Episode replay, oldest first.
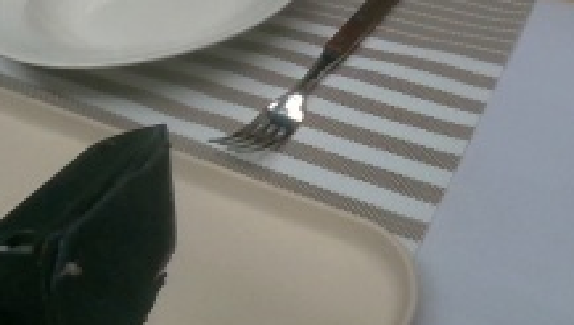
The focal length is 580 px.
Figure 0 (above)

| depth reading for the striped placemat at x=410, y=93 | 0.311 m |
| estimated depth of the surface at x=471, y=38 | 0.340 m |
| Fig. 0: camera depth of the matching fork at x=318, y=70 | 0.331 m |
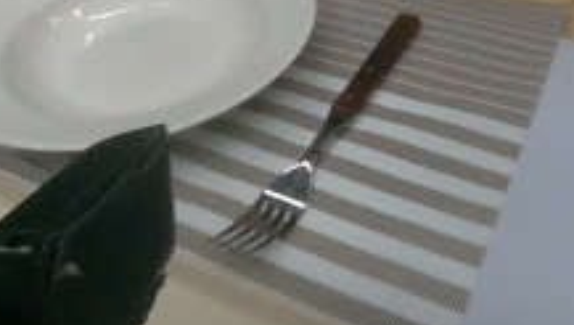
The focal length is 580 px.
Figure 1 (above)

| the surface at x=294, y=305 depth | 0.231 m |
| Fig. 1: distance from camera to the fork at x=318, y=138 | 0.301 m |
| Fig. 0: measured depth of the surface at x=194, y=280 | 0.239 m |
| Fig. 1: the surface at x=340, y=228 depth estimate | 0.266 m |
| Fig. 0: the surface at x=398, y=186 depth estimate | 0.265 m |
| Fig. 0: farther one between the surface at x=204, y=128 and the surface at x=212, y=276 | the surface at x=204, y=128 |
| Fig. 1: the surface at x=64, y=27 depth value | 0.380 m |
